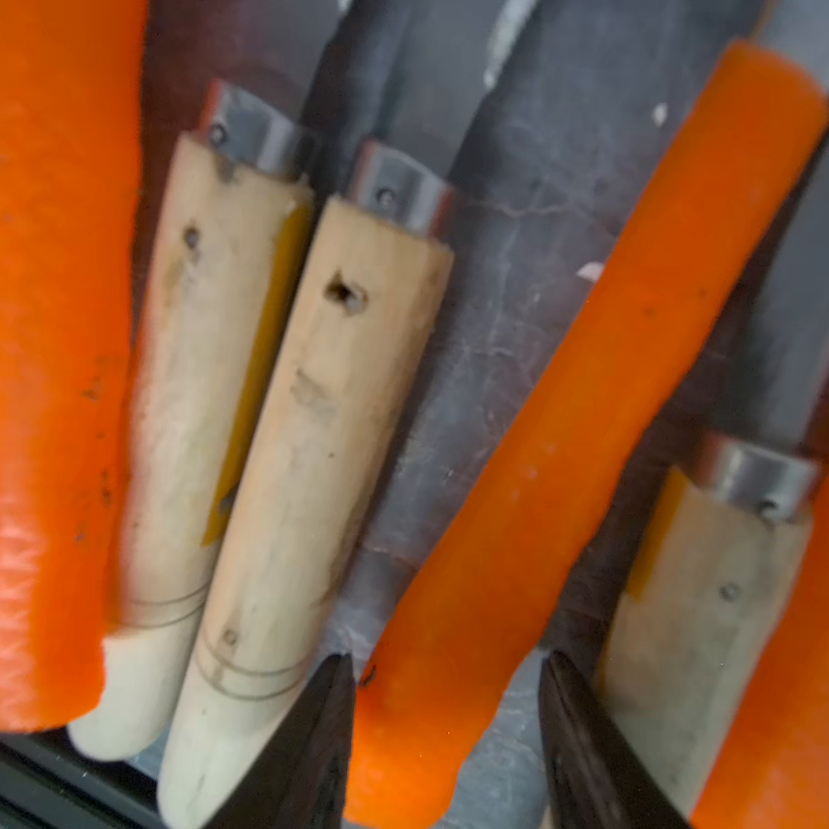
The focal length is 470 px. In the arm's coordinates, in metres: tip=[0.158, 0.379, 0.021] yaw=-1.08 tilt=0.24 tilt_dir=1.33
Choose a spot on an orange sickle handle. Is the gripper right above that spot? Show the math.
Orange sickle handle: at (21, 479)
Going straight down, the gripper lands at: (451, 679)
Gap right in the picture ≈ -0.058 m
Gap up in the picture ≈ 0.048 m
Picture right, in the arm's axes = (cos(yaw), sin(yaw)) = (cos(-1.08), sin(-1.08)) = (0.471, -0.882)
Picture up, in the arm's axes = (-sin(yaw), cos(yaw)) = (0.882, 0.471)
Move = gap right × picture right + gap up × picture up = -0.058 × (0.471, -0.882) + 0.048 × (0.882, 0.471) = (0.015, 0.074) m
New position = tip + move = (0.158, 0.379) + (0.015, 0.074) = (0.173, 0.453) m
Length of the move = √(0.015² + 0.074²) = 0.076 m
Lined up (within 0.02 m)? 0.076 ≥ 0.02, so no
